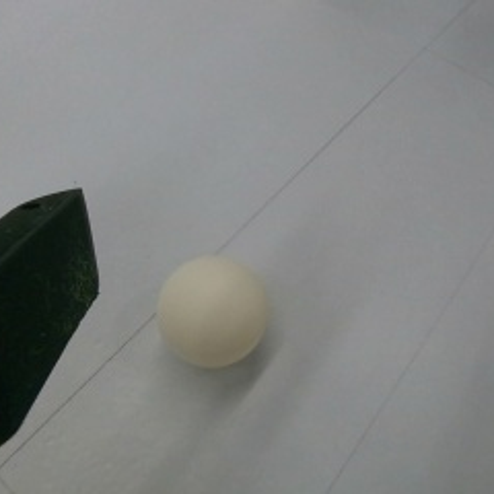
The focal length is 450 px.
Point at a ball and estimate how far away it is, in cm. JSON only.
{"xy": [213, 311], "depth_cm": 14.8}
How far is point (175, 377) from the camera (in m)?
0.167
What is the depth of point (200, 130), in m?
0.232
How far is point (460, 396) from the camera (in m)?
0.172
